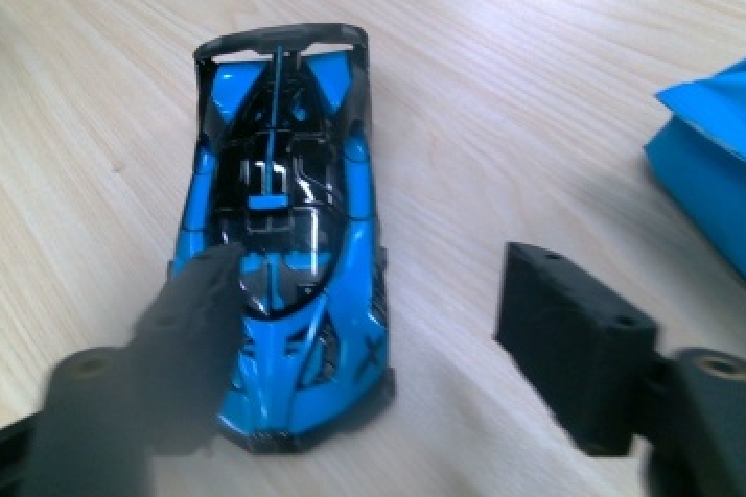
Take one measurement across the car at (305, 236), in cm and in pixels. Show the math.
Physical span ≈ 6.4 cm
Opposite edges: (176, 247), (378, 230)
Apparent span = √((378 - 176)² + (247 - 230)²) = 203 px
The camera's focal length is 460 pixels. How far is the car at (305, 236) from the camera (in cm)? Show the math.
Distance from the camera = focal length × physical span / apparent span = 460 × 6.4 / 203 = 14.5 cm
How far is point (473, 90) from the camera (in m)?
0.198
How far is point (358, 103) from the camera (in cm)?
16.1
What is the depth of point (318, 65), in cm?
17.2
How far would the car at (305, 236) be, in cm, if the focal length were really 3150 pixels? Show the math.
Distance from the camera = focal length × physical span / apparent span = 3150 × 6.4 / 203 = 99.3 cm
